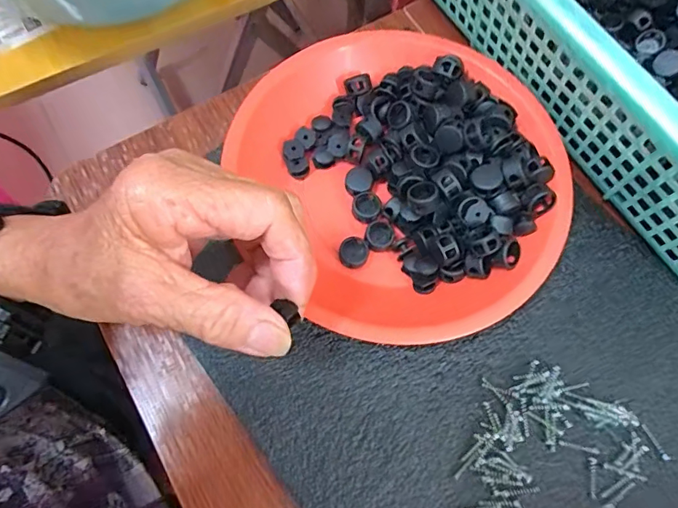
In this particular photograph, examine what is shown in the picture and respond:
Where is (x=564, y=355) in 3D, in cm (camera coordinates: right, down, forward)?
(12.6, 5.7, 25.8)

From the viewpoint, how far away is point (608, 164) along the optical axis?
0.896 ft

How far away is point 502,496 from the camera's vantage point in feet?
0.76

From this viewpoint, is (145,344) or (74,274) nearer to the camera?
(74,274)

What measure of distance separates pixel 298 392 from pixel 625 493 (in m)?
0.18

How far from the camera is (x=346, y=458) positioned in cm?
23.9

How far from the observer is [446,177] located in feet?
0.82

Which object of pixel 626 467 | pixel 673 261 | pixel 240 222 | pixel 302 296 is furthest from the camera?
pixel 673 261

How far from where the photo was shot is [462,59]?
11.63 inches

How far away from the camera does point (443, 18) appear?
361 mm

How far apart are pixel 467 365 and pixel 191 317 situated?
0.521 ft

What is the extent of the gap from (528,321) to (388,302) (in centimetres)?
8.3

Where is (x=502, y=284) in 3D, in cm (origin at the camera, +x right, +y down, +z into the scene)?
(8.9, 1.7, 25.0)

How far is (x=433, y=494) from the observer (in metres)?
0.23

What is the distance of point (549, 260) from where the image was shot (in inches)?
9.74

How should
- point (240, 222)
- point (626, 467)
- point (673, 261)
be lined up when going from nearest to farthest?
point (240, 222)
point (626, 467)
point (673, 261)

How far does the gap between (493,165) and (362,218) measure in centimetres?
8.0

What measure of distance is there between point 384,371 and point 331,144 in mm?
139

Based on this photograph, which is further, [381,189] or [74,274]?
[381,189]

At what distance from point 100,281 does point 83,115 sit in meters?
0.54

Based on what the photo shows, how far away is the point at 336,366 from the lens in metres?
0.25

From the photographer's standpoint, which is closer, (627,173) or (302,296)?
(302,296)

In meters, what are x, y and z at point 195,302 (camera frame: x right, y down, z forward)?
(-0.052, 0.018, 0.167)
